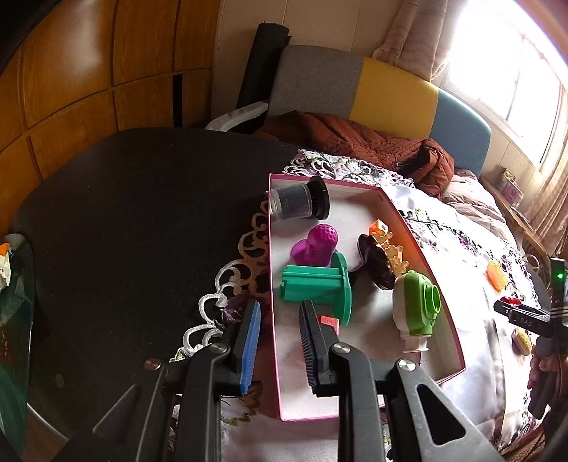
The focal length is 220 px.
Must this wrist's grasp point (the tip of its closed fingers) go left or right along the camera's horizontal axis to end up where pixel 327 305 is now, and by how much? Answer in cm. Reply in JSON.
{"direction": "right", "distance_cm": 4.6}

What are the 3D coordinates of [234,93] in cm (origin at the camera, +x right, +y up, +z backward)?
(-27.7, 96.6, -109.9)

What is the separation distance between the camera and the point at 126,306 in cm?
17.3

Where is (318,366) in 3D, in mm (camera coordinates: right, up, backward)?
(14, -43, -71)

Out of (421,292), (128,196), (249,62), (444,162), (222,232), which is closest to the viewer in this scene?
(421,292)

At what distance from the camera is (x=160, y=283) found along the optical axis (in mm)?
198

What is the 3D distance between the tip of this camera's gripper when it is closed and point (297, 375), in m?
0.073

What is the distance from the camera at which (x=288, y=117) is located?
761mm

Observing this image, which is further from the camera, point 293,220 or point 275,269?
point 293,220

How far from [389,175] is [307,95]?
63.7cm

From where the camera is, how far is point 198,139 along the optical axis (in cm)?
45.0

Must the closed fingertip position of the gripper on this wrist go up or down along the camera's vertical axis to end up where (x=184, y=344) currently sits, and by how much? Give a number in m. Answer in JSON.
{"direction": "down", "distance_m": 0.046}

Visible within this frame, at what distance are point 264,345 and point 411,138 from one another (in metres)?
1.001

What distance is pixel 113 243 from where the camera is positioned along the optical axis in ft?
0.727

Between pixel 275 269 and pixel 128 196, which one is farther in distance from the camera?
pixel 128 196

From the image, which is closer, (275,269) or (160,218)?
(275,269)

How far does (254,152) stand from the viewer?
1.376 feet

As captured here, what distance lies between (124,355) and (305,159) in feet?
1.377

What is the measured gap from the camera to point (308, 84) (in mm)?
759

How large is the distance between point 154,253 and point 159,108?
38.38 inches

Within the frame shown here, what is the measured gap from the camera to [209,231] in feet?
0.837

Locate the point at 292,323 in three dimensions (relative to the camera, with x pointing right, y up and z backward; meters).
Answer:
(0.012, -0.066, -0.186)

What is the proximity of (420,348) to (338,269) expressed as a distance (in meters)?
0.110

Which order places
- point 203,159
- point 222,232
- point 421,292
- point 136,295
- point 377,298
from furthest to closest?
1. point 203,159
2. point 222,232
3. point 377,298
4. point 136,295
5. point 421,292

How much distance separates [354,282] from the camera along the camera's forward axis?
211 mm

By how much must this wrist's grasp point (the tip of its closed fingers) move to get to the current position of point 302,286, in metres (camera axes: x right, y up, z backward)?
(0.020, 0.003, -0.048)

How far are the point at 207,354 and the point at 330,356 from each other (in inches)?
1.86
